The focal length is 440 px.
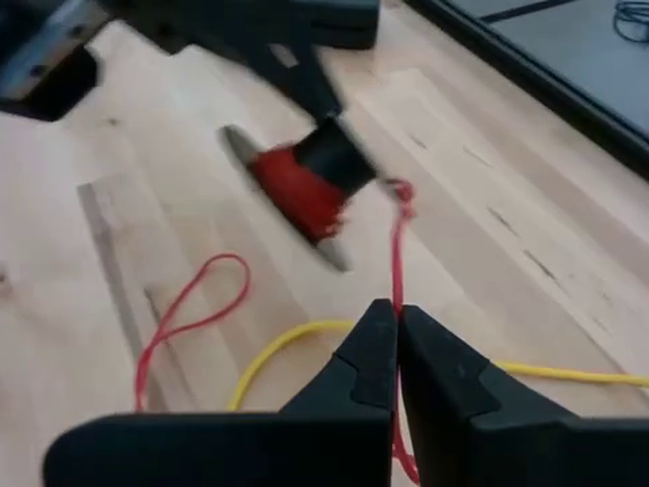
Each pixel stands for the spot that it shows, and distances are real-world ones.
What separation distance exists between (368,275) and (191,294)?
10.2cm

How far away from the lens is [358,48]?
411 millimetres

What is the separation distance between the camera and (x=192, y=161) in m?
0.320

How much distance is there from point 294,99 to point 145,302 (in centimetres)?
16.0

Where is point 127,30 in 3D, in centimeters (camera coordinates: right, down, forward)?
(-18.7, -20.3, 43.1)

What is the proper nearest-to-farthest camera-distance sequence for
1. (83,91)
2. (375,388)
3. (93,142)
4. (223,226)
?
(375,388) < (83,91) < (223,226) < (93,142)

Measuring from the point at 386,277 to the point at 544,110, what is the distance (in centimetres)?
22.6

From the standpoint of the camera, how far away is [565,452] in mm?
36

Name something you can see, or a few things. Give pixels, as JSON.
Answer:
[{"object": "orange cord", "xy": [398, 276]}, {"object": "stretch", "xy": [398, 223]}]

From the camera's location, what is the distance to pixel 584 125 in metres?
0.338

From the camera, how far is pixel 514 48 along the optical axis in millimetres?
384

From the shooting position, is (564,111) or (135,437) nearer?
(135,437)

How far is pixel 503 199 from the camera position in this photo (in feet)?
0.974

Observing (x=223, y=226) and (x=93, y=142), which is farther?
(x=93, y=142)

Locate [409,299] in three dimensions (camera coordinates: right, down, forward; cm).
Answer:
(4.9, 3.2, 24.9)

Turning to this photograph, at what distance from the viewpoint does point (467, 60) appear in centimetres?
40.7

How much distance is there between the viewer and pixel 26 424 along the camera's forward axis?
0.696 ft

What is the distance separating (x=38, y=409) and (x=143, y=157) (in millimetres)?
176
